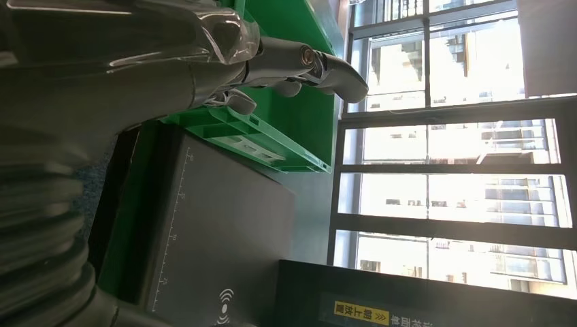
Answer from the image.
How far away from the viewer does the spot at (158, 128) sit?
approximately 0.347 m
